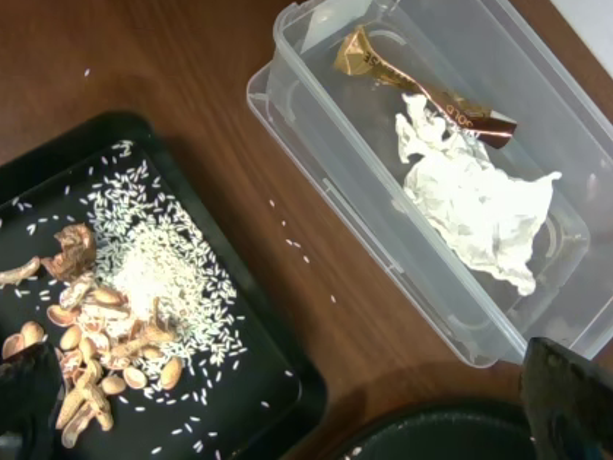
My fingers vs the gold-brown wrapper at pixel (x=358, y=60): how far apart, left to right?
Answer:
It's 0.055 meters to the right.
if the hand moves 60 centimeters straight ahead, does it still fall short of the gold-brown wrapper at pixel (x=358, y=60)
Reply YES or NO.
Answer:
NO
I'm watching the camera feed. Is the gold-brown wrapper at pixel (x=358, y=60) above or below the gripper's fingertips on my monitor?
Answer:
In the image, the gold-brown wrapper at pixel (x=358, y=60) is above the gripper's fingertips.
